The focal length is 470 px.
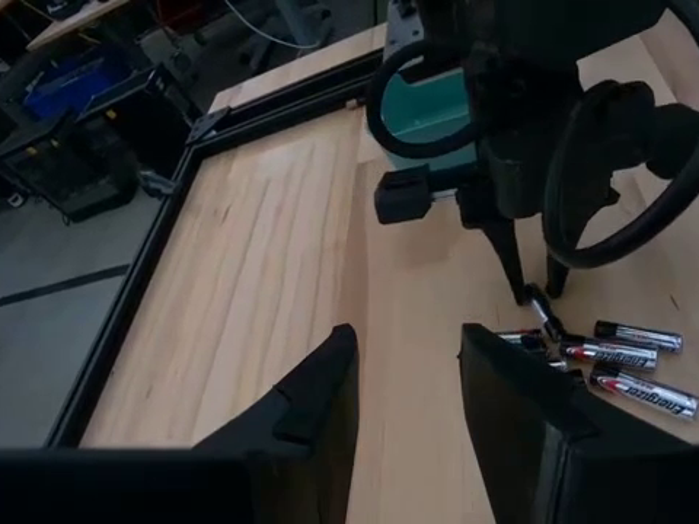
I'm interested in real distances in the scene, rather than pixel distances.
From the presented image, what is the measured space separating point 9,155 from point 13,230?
2.975 ft

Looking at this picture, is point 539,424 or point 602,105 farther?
point 602,105

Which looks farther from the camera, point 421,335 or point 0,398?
point 0,398

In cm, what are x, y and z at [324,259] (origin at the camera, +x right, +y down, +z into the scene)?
(-2.3, -0.2, 42.6)

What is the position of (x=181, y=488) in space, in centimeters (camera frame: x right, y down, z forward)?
(-1.3, 1.7, 3.6)

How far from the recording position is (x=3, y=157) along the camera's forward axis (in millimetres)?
2634

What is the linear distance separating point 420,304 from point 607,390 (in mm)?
136

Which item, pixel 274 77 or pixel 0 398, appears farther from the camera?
pixel 0 398

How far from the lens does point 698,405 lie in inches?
8.92

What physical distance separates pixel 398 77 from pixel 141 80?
2.185m

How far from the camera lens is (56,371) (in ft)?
6.618

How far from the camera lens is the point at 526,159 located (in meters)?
0.213

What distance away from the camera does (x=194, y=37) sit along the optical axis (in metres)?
3.694

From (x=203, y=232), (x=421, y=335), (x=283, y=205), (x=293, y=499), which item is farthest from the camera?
(x=203, y=232)

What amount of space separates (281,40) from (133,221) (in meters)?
1.424

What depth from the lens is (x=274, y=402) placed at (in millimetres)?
70

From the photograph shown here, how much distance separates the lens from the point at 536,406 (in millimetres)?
66

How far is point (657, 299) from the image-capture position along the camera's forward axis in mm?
275

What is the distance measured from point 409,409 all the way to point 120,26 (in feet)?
11.790

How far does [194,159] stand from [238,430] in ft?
2.092

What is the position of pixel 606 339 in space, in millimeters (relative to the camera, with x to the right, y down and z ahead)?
(150, 46, 271)

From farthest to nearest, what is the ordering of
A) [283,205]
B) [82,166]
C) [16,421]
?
[82,166]
[16,421]
[283,205]

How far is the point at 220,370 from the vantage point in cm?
39.9
